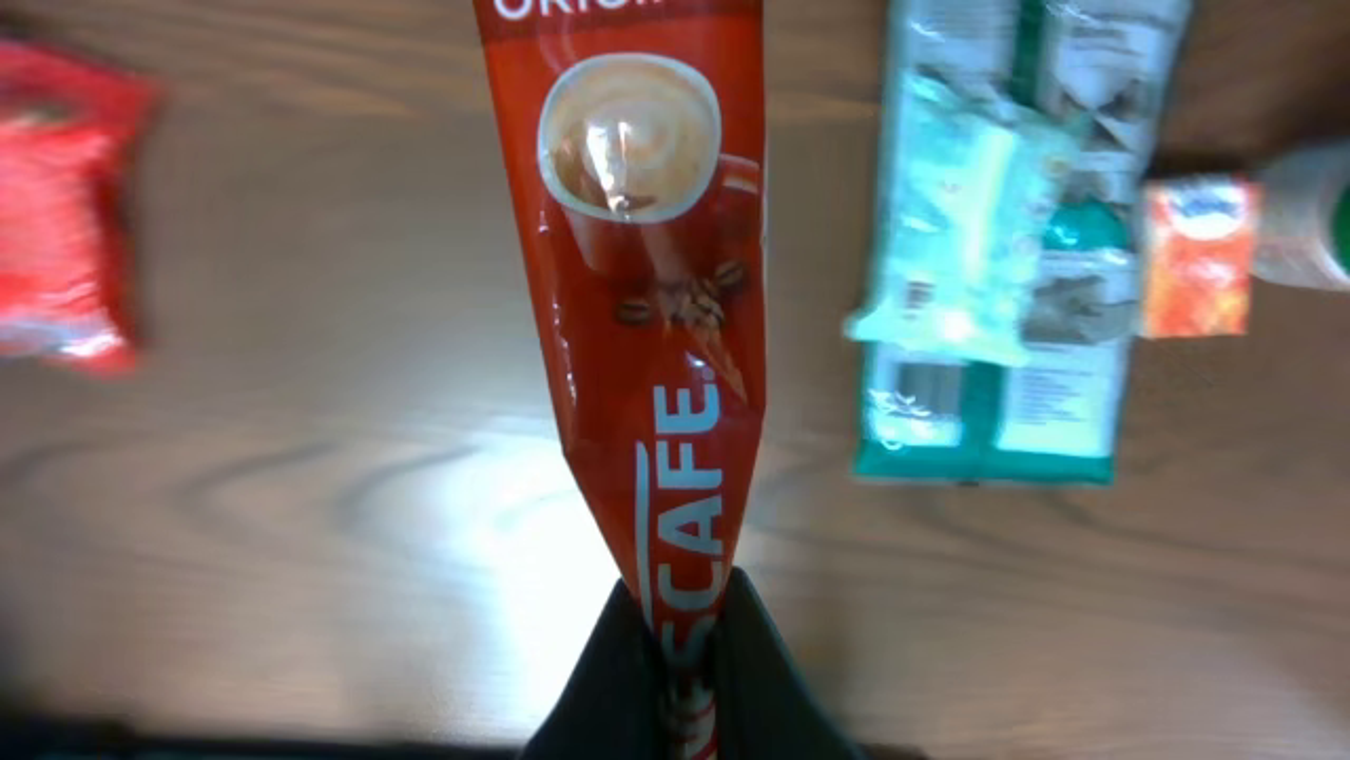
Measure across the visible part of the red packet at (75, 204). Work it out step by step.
Real size ≈ 15.7 cm
Opposite edges: (75, 62), (75, 364)
Size in pixels = 364 - 62 = 302 px
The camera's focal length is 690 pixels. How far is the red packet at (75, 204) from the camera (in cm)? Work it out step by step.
Distance from the camera = focal length · real size / size in pixels = 690 · 15.7 / 302 = 35.9 cm
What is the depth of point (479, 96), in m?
0.352
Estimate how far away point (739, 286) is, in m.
0.075
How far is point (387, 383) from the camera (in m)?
0.388
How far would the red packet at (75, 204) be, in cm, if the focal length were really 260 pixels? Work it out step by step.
Distance from the camera = focal length · real size / size in pixels = 260 · 15.7 / 302 = 13.5 cm
